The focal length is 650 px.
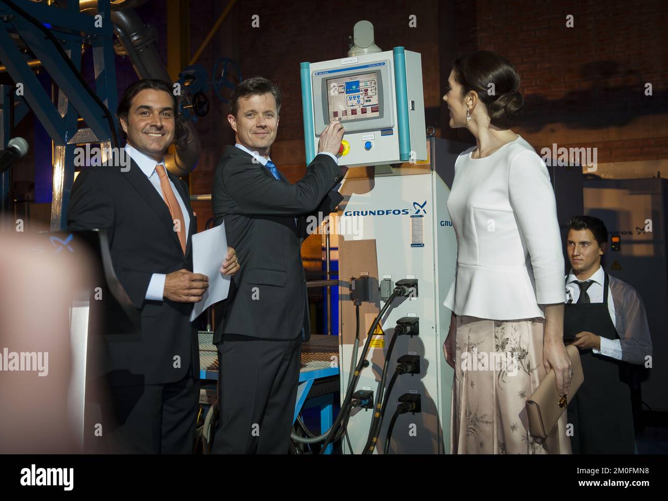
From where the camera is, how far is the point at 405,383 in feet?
9.62

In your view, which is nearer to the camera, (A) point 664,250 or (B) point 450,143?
(B) point 450,143

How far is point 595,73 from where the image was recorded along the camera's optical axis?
618 cm

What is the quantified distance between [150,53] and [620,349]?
4679 mm

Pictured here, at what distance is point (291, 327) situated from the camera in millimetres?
2301

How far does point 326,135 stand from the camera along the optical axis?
249cm

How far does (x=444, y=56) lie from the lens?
647 cm

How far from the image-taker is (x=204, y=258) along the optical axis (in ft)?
6.61

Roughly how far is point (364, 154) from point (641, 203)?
367 cm

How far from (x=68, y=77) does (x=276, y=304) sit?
2.08 m

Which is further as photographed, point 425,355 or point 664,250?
point 664,250

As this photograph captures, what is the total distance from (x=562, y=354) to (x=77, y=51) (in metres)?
3.19

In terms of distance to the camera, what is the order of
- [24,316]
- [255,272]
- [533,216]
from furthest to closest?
[255,272], [533,216], [24,316]

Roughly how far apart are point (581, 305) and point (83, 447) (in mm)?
2252

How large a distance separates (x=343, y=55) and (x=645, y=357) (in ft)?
16.9

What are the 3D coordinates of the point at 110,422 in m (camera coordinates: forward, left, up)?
(1.81, 0.62, -0.48)

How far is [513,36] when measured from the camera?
6.52 meters

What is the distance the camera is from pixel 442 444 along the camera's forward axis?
286cm

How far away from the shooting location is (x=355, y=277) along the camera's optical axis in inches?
120

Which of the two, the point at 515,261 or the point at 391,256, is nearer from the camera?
the point at 515,261

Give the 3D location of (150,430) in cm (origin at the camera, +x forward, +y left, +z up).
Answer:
(191, 54, -53)

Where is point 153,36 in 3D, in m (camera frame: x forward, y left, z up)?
(5.80, 1.61, 1.91)

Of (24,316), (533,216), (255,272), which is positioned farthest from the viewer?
(255,272)
